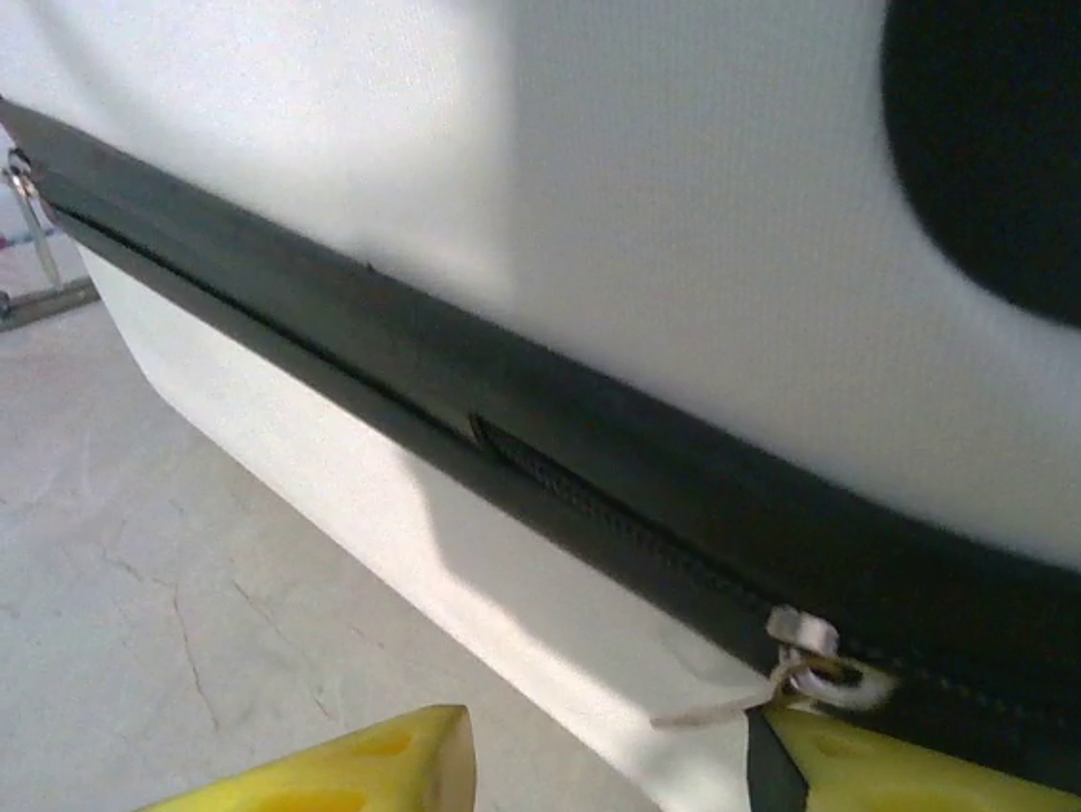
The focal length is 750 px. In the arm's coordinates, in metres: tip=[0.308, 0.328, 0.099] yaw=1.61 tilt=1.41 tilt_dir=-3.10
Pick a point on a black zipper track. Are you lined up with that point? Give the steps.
Black zipper track: at (583, 497)
Where the gripper would land, going straight down: below the image
Offset right in the image ≈ -0.003 m
Offset up in the image ≈ 0.018 m
Image right, in the arm's axes = (cos(yaw), sin(yaw)) = (cos(1.61), sin(1.61)) = (-0.039, 0.999)
Image up, in the arm's axes = (-sin(yaw), cos(yaw)) = (-0.999, -0.039)
Move = offset right × image right + offset up × image up = -0.003 × (-0.039, 0.999) + 0.018 × (-0.999, -0.039) = (-0.018, -0.004) m
New position = tip + move = (0.308, 0.328) + (-0.018, -0.004) = (0.290, 0.324) m
Length of the move = √((-0.018)² + (-0.004)²) = 0.018 m
Lined up (within 0.02 m)? 0.018 < 0.02, so yes
